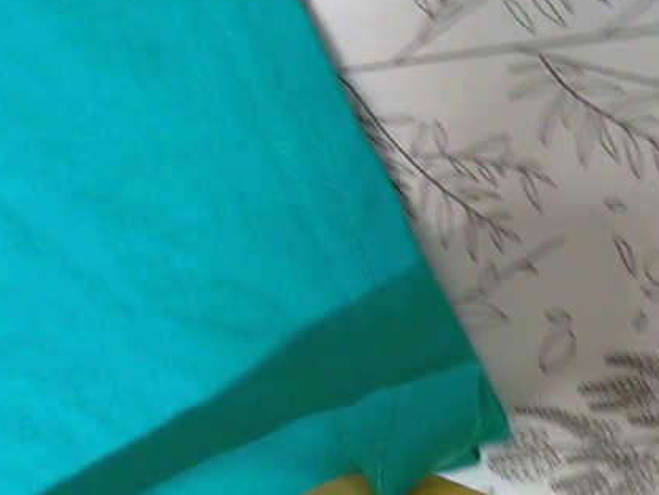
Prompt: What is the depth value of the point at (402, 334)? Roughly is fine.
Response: 0.12 m from the camera.

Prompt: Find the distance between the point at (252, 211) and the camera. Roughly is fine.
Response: 0.14 m from the camera.

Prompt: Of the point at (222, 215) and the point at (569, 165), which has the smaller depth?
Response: Looks like the point at (569, 165).

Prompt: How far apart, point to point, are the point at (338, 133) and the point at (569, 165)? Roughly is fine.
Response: Close to 0.05 m.

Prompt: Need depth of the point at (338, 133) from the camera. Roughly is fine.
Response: It's 0.13 m away.

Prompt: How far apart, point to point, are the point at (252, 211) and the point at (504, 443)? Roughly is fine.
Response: That's roughly 0.07 m.

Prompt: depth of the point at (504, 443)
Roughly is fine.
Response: Approximately 0.11 m.

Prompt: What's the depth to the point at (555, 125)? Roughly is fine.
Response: About 0.11 m from the camera.

